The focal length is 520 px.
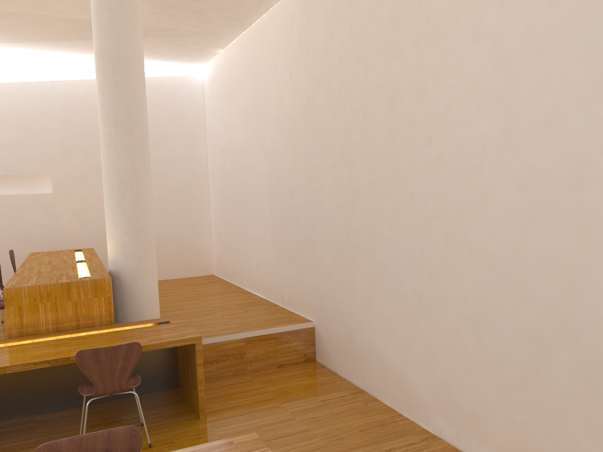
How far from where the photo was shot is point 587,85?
87.8 inches

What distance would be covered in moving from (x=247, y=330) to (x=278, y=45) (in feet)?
9.31

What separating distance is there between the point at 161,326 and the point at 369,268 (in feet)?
5.47

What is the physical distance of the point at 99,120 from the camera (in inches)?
184

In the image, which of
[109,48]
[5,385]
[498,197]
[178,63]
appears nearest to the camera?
[498,197]

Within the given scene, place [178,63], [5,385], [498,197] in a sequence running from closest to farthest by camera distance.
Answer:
1. [498,197]
2. [5,385]
3. [178,63]

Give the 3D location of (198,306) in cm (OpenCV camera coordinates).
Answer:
(-116, 90, 587)

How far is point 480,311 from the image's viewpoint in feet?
9.54

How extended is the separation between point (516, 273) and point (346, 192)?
5.86ft

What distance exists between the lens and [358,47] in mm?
3891

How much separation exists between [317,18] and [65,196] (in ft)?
15.5

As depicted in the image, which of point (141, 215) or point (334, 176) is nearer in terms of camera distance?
point (334, 176)

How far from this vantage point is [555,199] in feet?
7.93

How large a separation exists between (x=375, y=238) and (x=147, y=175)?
7.27 feet

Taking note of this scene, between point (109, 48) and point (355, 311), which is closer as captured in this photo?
point (355, 311)

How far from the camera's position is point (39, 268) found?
4.99 metres

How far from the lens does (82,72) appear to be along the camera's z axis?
7500mm

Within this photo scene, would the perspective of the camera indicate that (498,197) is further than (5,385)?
No

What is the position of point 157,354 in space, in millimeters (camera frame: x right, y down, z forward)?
(-1187, 1056, 4306)

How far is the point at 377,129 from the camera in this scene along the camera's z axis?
12.2 feet

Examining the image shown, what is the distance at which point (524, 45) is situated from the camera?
99.0 inches

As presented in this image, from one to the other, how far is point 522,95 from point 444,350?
5.13 ft

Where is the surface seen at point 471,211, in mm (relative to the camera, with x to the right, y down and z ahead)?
(952, -81, 2917)
